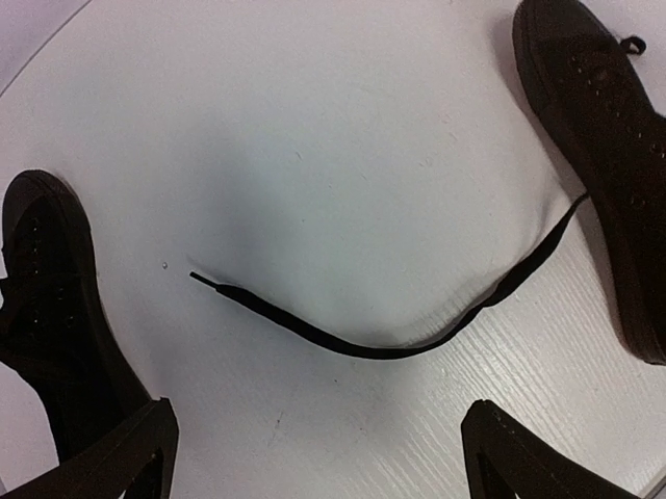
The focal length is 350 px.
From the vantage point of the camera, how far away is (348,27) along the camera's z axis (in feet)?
0.725

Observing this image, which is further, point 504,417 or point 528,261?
point 528,261

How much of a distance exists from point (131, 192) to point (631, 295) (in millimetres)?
330

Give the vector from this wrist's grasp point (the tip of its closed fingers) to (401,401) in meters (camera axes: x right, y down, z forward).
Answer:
(0.041, 0.033, 0.080)

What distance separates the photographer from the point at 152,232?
0.710ft

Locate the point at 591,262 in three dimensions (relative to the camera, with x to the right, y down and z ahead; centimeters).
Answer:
(15.8, 1.2, 16.8)

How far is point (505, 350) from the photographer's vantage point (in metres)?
0.169

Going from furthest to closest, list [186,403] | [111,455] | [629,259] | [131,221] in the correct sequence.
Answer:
[131,221]
[186,403]
[629,259]
[111,455]

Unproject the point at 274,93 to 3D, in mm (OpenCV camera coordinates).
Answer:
(-33, -100, 220)

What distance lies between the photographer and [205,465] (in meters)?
0.183

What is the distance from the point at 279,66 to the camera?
8.80 inches

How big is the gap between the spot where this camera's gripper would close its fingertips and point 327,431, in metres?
0.099

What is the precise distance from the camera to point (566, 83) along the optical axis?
153 mm

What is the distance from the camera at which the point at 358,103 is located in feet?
0.683

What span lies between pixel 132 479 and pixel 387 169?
187mm

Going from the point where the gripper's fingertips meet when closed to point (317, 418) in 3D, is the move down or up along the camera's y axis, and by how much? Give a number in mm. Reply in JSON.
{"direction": "down", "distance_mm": 45}

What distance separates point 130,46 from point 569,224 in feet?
1.232

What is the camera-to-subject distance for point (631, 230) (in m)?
0.140

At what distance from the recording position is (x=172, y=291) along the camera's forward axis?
0.206 metres

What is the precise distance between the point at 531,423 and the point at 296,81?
0.256 meters

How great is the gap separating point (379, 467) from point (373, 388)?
0.048m

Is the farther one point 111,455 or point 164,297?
point 164,297

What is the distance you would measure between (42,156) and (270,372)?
291 millimetres

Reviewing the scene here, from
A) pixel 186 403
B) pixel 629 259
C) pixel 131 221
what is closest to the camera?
pixel 629 259

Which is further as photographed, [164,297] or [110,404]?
[164,297]

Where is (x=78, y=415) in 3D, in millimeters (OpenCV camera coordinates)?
(-136, 96, 148)

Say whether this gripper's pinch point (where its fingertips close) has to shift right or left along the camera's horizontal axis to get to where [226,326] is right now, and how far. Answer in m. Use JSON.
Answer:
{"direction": "left", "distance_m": 0.057}
